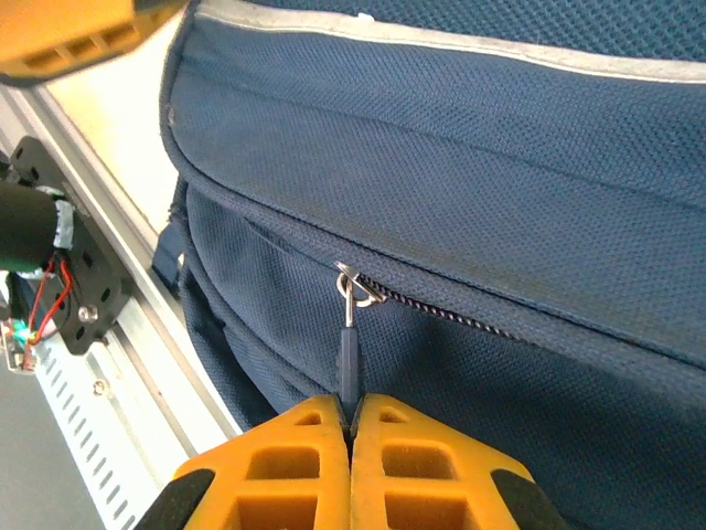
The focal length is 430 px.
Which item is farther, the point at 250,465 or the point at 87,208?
the point at 87,208

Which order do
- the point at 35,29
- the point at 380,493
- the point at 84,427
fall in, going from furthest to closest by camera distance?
the point at 84,427 → the point at 35,29 → the point at 380,493

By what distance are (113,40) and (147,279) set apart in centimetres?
19.5

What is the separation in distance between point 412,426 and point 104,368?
0.931 feet

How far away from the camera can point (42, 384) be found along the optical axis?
321 millimetres

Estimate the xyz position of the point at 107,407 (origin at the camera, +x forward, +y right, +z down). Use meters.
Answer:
(0.287, -0.166, 0.097)

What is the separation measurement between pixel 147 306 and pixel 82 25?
205 millimetres

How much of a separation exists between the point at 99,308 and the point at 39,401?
102 millimetres

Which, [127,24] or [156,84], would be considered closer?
[127,24]

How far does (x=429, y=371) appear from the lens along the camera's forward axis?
131 millimetres

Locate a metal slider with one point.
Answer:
[353,283]

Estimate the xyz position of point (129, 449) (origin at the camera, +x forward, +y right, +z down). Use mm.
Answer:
(272, -144, 119)

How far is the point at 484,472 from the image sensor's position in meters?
0.062

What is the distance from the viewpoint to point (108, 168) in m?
0.325

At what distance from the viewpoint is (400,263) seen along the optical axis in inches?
4.33

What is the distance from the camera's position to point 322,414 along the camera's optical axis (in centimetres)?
8.2

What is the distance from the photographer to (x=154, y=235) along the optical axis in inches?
11.50

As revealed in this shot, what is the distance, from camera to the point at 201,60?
0.473 ft
